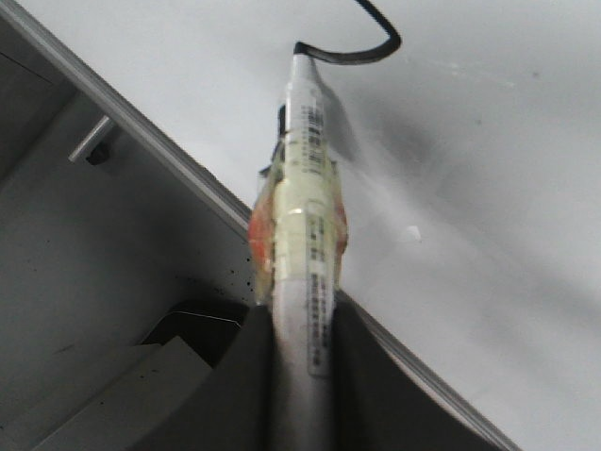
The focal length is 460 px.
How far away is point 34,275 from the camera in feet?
3.92

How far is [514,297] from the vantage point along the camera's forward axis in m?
0.15

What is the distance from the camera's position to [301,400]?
91 millimetres

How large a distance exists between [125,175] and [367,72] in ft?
3.71

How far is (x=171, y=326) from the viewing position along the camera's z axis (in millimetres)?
956

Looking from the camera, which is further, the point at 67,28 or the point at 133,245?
the point at 133,245

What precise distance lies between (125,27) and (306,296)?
16.3 centimetres

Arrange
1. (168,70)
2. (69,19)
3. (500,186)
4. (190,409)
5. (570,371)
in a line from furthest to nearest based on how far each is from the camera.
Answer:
(69,19)
(168,70)
(570,371)
(500,186)
(190,409)

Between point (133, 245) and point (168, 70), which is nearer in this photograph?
point (168, 70)

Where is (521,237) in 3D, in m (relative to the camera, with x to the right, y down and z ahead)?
(0.065, 0.003, 0.137)

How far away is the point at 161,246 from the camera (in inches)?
44.71

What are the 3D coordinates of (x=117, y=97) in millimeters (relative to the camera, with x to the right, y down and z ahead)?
(-98, -68, 247)

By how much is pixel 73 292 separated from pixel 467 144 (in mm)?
1221

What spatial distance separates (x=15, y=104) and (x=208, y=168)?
1.10m

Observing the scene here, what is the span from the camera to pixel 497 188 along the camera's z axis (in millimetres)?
132

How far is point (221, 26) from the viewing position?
16.5 centimetres

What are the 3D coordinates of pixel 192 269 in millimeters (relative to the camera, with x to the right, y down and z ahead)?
(-258, 105, 1115)

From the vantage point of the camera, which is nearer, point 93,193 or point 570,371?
point 570,371

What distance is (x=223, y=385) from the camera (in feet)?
0.26

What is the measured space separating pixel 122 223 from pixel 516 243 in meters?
1.14

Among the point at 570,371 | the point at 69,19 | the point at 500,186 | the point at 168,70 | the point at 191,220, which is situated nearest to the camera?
the point at 500,186

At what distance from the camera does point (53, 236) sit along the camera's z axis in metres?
1.19
